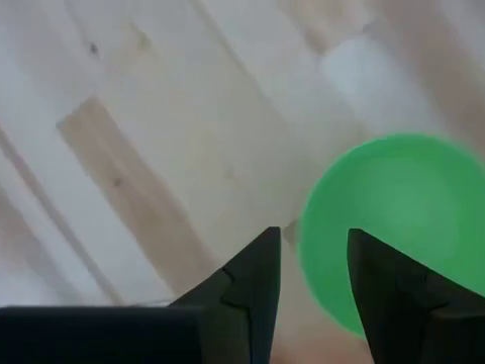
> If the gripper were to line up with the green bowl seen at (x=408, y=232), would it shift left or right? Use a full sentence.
Compared with the jaws, the green bowl seen at (x=408, y=232) is off to the right.
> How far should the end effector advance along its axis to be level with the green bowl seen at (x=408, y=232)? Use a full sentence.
Depth-wise, along the approach, the green bowl seen at (x=408, y=232) lies in front of the fingers by 8.8cm.
